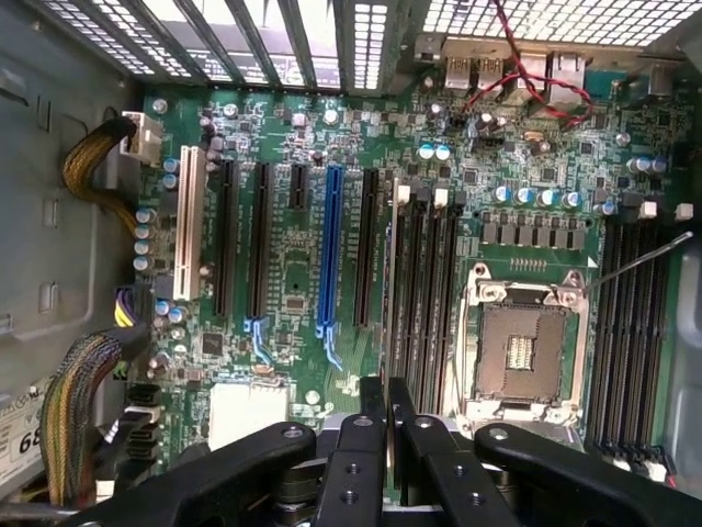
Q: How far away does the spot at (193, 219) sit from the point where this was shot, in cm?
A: ~24.0 centimetres
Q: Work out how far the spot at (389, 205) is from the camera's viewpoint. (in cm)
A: ~25.1 centimetres
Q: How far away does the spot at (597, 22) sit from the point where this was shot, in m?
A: ~0.192 metres
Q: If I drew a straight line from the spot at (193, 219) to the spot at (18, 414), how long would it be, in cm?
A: ~12.0 centimetres
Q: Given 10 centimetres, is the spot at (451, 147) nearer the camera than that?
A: no
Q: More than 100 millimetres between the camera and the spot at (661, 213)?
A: yes
